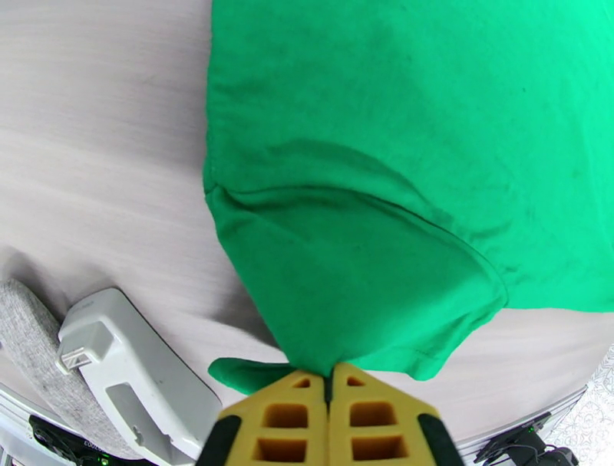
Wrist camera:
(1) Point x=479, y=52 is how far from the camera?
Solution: Somewhere near 13.8 cm.
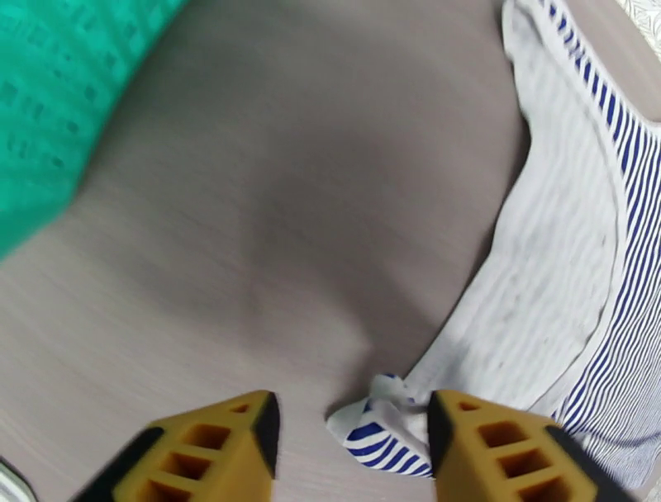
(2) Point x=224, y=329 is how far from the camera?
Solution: Somewhere near 11.6 cm.
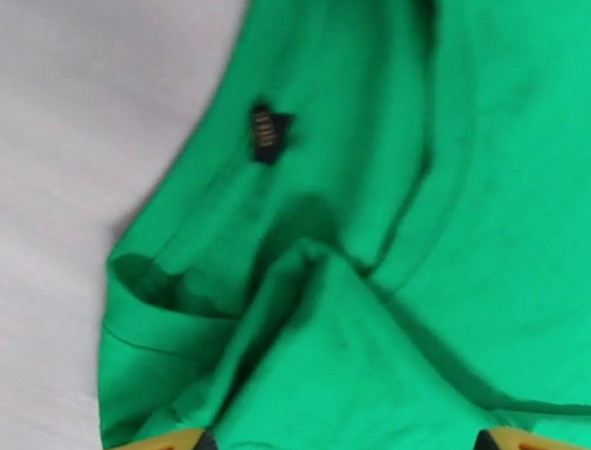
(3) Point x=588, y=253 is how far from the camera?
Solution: Somewhere near 22.4 cm.
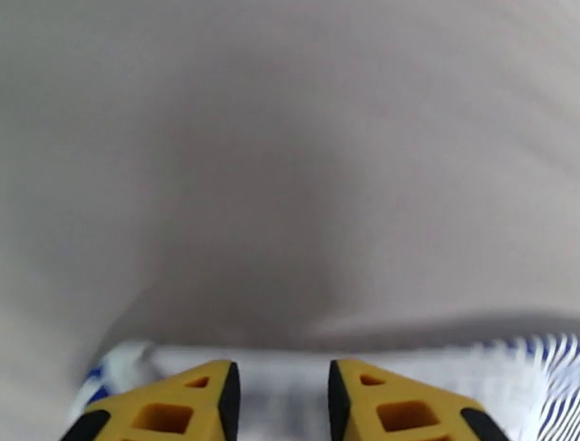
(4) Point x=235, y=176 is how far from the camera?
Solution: Somewhere near 9.5 cm.
